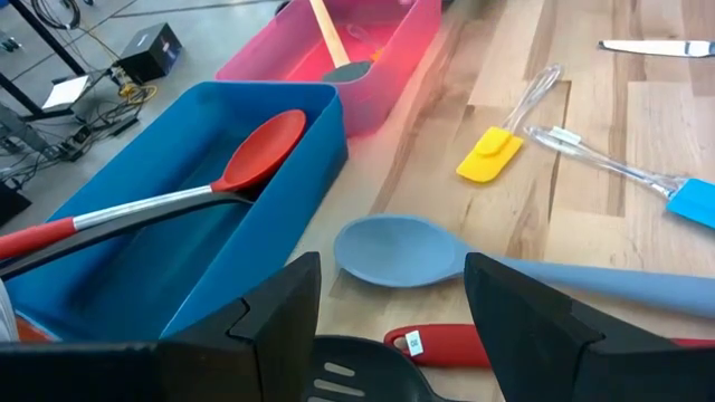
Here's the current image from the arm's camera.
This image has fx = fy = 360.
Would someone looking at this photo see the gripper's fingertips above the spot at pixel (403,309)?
yes
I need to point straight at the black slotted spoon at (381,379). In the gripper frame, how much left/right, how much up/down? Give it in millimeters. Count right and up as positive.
(+1, -105)
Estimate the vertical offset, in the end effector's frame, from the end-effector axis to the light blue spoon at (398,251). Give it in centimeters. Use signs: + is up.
-6.1
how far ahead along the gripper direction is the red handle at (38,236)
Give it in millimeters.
147
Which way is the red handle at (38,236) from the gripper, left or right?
left
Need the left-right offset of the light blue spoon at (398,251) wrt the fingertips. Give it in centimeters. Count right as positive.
+1.5
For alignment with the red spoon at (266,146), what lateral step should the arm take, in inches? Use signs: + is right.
-3.9
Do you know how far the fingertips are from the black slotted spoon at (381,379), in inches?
4.8
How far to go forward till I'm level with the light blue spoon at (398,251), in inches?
5.0
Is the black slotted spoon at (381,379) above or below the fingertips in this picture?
below
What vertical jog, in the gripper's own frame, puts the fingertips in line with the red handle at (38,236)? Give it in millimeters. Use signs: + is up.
-59
